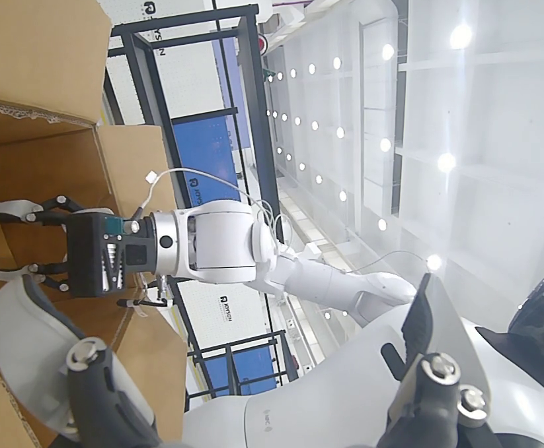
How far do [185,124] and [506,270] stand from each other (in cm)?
483.5

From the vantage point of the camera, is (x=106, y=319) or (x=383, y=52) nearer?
(x=106, y=319)

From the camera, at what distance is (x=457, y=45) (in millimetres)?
4861

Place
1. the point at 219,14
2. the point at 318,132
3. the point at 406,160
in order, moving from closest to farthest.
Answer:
the point at 219,14 < the point at 406,160 < the point at 318,132

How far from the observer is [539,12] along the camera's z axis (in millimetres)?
3924

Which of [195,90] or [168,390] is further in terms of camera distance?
[195,90]

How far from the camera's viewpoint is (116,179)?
441 mm

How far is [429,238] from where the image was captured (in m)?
5.845

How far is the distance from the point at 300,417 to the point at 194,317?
331.3 cm

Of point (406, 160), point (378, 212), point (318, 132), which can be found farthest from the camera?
point (318, 132)

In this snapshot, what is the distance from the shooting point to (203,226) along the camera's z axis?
37.6 centimetres

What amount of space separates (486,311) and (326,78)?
5939 millimetres

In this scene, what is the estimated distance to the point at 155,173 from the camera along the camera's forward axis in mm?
512

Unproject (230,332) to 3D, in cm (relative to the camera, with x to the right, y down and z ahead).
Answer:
(-49.8, 128.9, 365.0)

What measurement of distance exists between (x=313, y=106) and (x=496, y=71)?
4457mm

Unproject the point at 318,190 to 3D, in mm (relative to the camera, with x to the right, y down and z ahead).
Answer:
(1226, -880, 8588)

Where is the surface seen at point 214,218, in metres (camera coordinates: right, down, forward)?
(-0.068, -0.007, 0.379)

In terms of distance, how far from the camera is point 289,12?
7468 millimetres

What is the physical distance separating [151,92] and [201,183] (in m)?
2.014

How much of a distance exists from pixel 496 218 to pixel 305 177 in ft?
16.593

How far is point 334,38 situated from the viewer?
733.7cm

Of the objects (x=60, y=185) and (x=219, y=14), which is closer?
(x=60, y=185)

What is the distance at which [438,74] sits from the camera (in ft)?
17.364
